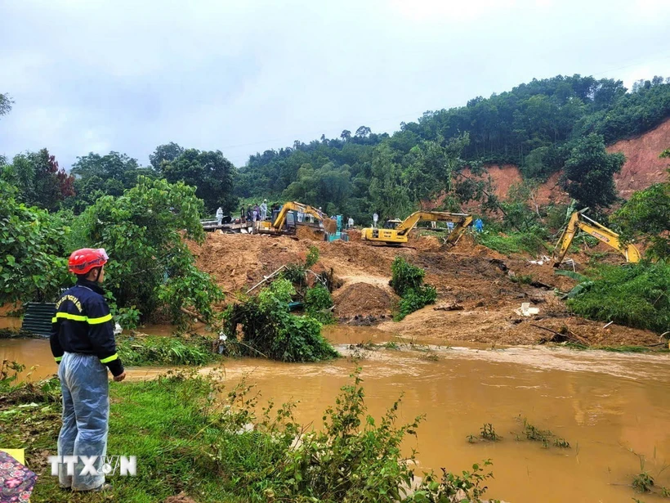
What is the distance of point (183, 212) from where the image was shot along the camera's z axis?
40.5 ft

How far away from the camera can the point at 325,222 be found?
27531 millimetres

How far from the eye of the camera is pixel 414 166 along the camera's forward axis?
1572 inches

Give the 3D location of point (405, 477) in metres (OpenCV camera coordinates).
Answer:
(0.51, 1.63, 3.35)

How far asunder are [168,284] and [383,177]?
3200 cm

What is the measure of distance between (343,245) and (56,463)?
20202mm

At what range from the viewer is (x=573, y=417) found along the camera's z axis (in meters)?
6.52

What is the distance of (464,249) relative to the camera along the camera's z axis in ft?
91.5

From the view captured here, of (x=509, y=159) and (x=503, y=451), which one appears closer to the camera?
(x=503, y=451)

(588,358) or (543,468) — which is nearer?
(543,468)

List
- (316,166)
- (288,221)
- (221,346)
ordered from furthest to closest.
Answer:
(316,166), (288,221), (221,346)

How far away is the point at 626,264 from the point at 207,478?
19.9m

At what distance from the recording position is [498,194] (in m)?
51.2

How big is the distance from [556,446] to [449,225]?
2608 centimetres

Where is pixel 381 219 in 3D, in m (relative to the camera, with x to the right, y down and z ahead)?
(4.02, -2.77, 40.22)

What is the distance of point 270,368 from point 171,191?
5893 millimetres

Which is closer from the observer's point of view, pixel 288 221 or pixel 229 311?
pixel 229 311

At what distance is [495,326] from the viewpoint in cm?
1382

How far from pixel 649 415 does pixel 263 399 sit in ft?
18.5

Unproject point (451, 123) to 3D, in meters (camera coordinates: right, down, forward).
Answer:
(15.34, -16.79, 60.91)

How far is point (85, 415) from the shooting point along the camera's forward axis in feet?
10.9

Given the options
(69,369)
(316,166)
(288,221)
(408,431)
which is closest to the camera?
(69,369)

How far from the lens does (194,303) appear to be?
1134 cm
